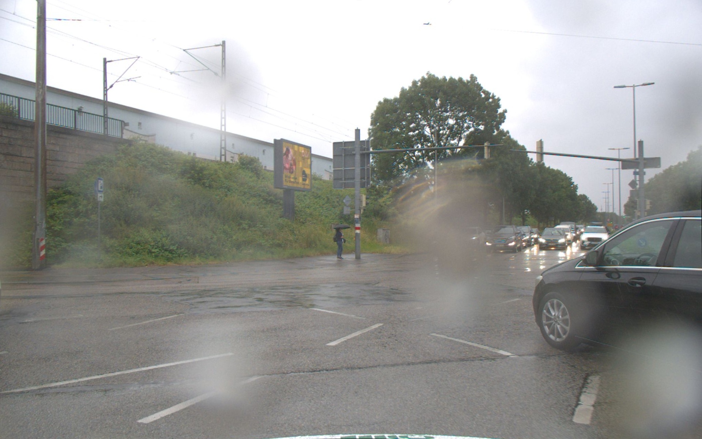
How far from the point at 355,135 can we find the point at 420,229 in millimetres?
24537

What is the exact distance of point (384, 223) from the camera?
168ft

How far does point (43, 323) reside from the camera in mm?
8991

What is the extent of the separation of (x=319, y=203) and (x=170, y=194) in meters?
17.1

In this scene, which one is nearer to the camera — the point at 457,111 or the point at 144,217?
the point at 144,217

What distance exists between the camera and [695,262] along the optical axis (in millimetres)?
5130

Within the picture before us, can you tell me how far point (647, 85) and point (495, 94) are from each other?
38.5ft

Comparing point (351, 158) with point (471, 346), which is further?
point (351, 158)

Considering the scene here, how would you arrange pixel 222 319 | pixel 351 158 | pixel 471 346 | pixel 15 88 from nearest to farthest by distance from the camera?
pixel 471 346 < pixel 222 319 < pixel 351 158 < pixel 15 88

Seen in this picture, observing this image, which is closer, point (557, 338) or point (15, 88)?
point (557, 338)

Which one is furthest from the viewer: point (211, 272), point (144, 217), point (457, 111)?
point (457, 111)

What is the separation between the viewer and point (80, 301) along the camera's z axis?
1217 centimetres

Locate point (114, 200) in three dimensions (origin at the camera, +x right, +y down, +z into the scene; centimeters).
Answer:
(-1130, -68, 2755)

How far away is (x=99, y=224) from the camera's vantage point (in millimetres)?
26806

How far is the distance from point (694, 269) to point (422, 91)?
43409 millimetres

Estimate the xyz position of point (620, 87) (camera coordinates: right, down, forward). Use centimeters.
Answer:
(1711, -796, 3827)

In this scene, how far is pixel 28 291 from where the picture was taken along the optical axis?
7528 millimetres

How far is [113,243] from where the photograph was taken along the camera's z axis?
26073 millimetres

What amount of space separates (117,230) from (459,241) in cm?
1984

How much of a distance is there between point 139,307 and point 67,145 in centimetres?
2234

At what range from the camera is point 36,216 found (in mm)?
27037

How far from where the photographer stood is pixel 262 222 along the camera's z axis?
32478 mm

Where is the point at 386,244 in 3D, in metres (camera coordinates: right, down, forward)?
(2.15, 2.01, 43.11)
